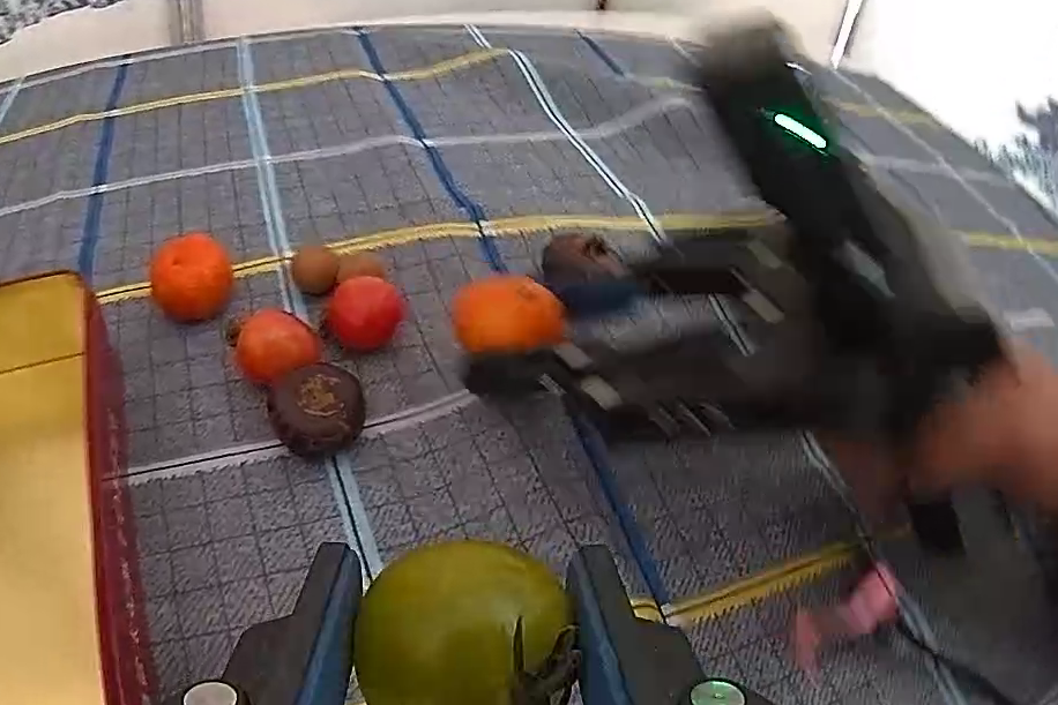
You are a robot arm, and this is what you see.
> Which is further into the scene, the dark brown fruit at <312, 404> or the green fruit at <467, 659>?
The dark brown fruit.
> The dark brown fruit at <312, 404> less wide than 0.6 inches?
No.
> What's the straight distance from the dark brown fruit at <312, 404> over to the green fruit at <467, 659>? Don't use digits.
Seven inches.
